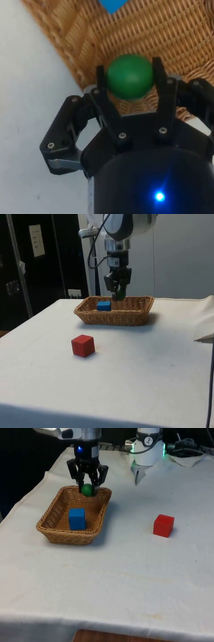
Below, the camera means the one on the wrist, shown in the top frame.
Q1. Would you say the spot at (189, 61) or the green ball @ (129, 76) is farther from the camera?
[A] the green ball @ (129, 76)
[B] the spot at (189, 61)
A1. B

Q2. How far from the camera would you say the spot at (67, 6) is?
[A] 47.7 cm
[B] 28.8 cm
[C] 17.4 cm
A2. B

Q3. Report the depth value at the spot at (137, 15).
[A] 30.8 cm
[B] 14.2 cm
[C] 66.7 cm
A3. A

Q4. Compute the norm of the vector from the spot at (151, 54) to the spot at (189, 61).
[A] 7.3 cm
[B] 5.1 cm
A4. B

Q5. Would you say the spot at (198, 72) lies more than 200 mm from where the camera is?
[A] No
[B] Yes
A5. B

